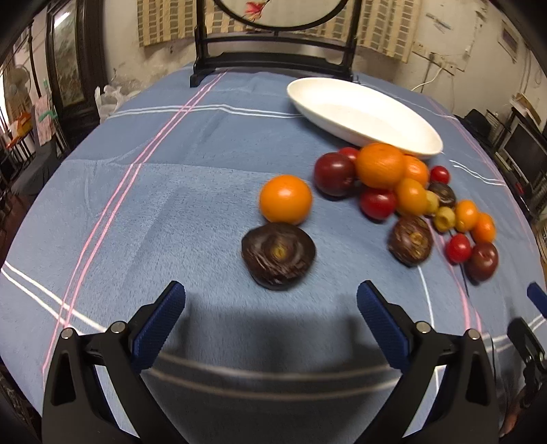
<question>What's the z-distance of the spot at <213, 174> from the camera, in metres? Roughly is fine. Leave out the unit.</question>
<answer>0.19</answer>
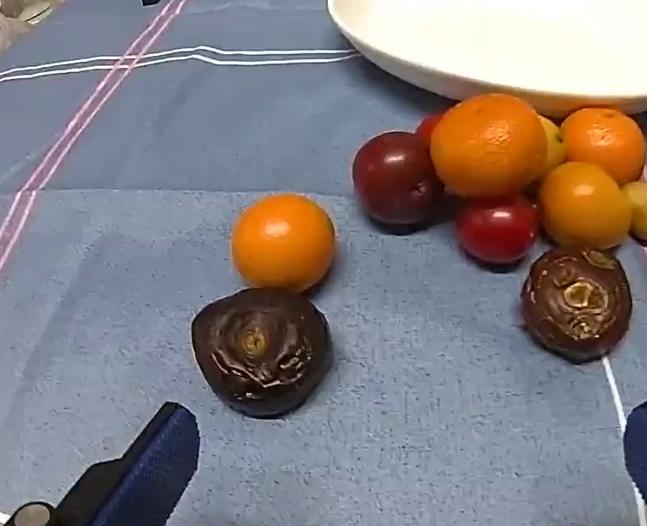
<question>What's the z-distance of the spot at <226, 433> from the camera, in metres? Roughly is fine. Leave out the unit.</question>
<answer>0.17</answer>
